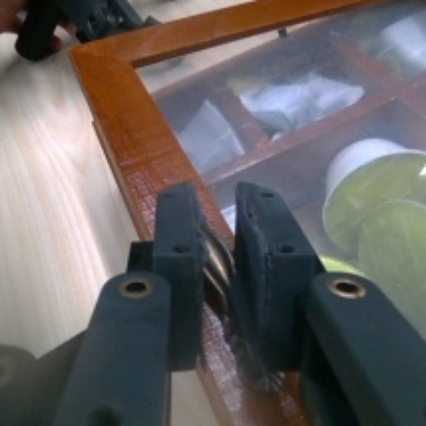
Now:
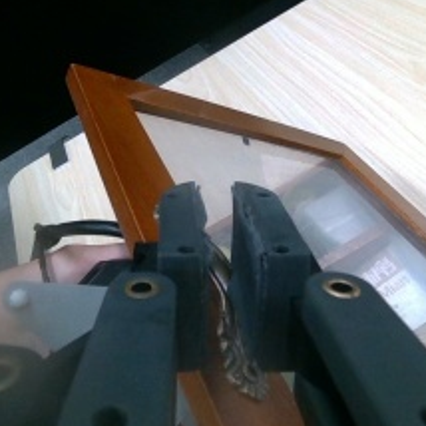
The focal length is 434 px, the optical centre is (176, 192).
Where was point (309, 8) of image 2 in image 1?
out of view
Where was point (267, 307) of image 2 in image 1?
on the gripper
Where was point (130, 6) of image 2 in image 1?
out of view
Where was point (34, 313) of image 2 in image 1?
moved
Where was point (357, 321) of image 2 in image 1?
on the gripper
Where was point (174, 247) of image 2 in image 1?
on the gripper
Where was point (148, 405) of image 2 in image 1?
on the gripper
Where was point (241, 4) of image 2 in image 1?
out of view
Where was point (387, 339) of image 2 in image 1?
on the gripper
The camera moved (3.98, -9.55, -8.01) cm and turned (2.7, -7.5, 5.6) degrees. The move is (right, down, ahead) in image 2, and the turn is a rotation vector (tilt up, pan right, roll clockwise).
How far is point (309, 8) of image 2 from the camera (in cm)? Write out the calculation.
Same point in image 1: out of view, so can't triangulate
Estimated depth ≈ 51.0 cm
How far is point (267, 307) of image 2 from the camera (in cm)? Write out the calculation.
Same point in image 1: it moves with the camera, so can't triangulate
Estimated depth ≈ 8.2 cm
